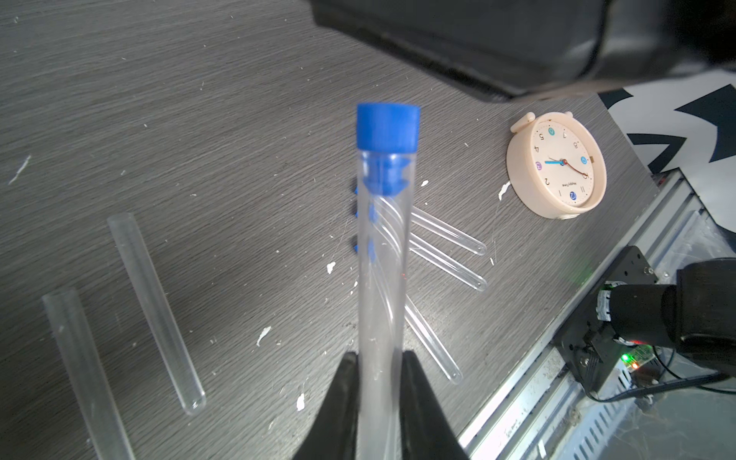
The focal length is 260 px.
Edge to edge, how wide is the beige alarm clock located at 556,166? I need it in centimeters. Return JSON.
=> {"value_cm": 13.0}
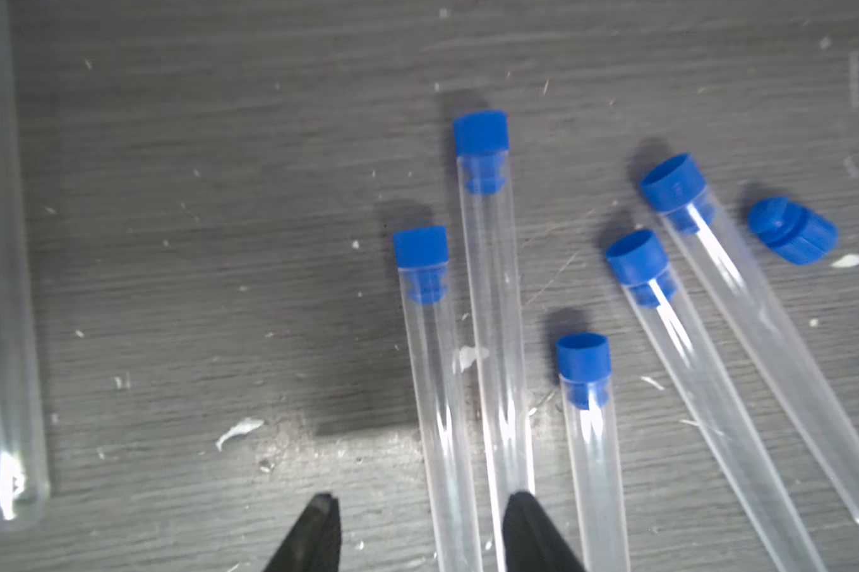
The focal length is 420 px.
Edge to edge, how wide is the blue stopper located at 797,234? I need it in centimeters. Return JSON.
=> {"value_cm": 1.6}
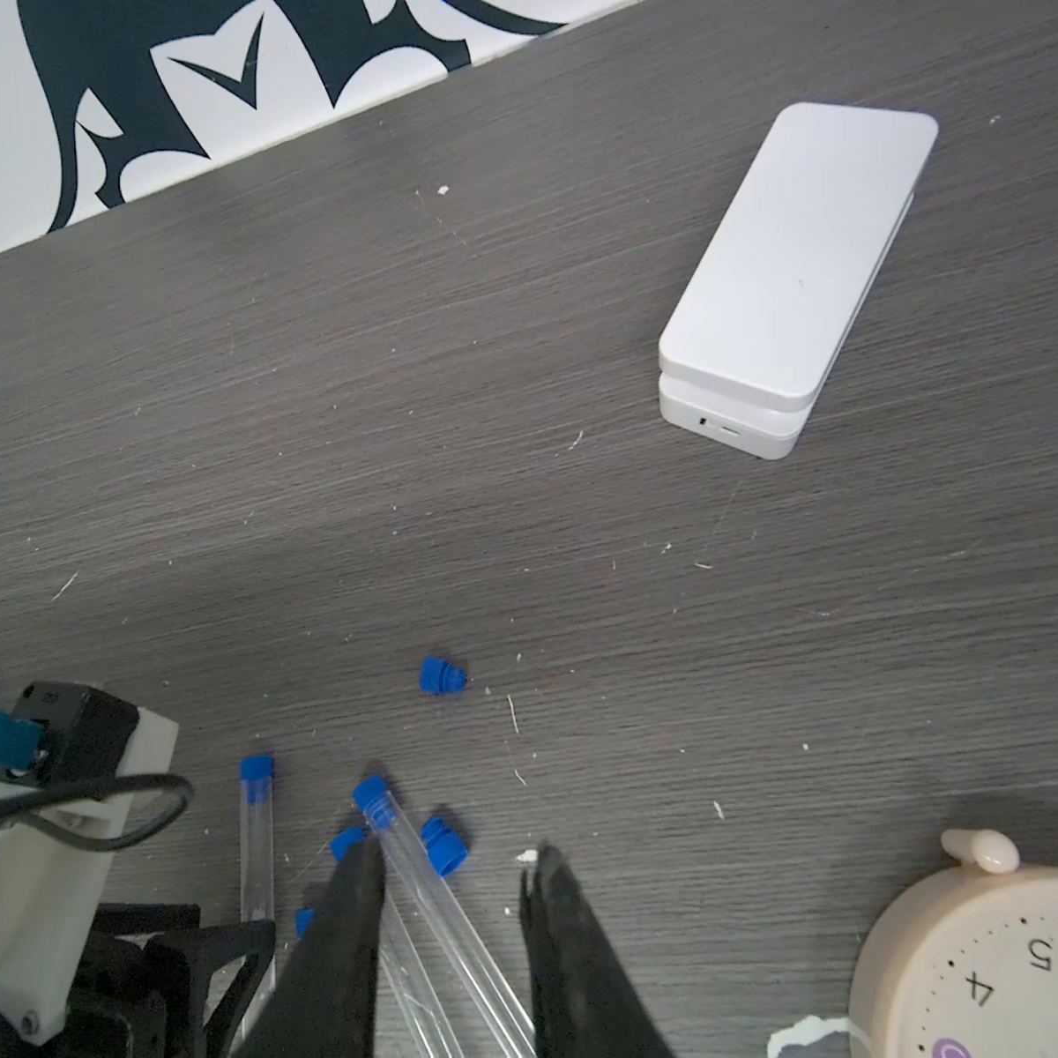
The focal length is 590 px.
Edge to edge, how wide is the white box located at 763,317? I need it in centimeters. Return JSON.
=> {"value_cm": 6.8}
